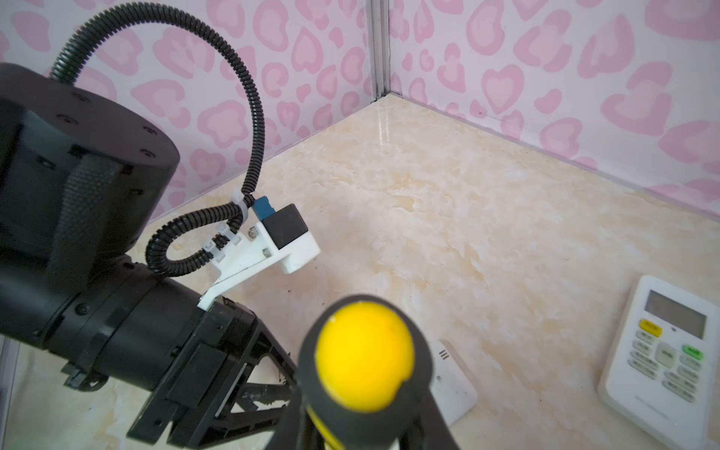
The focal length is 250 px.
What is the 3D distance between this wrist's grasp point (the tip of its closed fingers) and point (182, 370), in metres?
0.096

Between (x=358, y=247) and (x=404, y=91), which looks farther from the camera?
(x=404, y=91)

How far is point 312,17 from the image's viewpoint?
0.486 m

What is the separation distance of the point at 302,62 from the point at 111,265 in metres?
0.504

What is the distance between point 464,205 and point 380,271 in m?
0.152

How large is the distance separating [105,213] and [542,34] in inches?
20.12

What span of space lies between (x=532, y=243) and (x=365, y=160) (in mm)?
274

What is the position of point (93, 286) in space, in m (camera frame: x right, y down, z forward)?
(-0.139, 0.030, 0.133)

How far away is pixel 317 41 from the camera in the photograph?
51.4cm

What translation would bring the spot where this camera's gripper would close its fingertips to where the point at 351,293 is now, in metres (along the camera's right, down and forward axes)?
(-0.007, 0.023, 0.194)

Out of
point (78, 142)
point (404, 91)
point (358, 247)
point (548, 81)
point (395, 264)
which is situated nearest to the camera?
point (78, 142)

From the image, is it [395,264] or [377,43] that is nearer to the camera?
[395,264]

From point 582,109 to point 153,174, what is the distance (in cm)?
50.5

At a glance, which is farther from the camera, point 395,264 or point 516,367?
point 395,264

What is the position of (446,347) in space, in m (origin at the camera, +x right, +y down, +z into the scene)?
(0.085, 0.109, 0.242)

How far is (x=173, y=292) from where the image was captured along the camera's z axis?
0.157m

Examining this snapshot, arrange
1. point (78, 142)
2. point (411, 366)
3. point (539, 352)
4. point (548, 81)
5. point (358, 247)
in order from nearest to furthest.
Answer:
point (411, 366)
point (78, 142)
point (539, 352)
point (358, 247)
point (548, 81)

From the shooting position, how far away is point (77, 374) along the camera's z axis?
0.134 m

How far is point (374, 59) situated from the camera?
0.597 meters

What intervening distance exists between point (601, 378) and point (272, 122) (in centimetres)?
60.5

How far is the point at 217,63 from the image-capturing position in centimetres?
43.3

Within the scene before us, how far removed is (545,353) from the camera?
0.228m

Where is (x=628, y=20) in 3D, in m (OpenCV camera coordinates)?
(0.314, -0.223, 0.292)

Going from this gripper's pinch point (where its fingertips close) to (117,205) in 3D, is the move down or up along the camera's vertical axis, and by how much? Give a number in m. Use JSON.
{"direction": "up", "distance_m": 0.059}

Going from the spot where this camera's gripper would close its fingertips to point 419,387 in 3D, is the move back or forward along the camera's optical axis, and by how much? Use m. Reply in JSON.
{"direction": "back", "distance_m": 0.030}

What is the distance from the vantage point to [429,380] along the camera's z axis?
0.215 ft

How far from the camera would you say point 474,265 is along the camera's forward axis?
0.958ft
